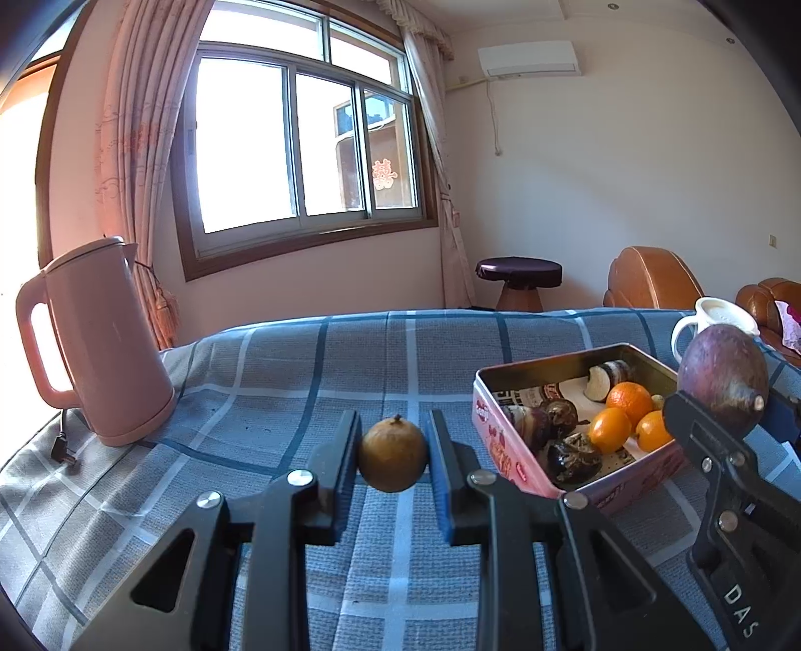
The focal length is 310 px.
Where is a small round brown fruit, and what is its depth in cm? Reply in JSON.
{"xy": [392, 453], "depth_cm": 9.7}
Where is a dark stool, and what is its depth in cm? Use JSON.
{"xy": [517, 286], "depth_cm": 184.7}
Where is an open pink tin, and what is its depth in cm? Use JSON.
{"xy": [505, 436], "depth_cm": 19.2}
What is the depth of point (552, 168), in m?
1.822
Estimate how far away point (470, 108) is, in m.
1.933
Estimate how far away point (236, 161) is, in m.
1.020
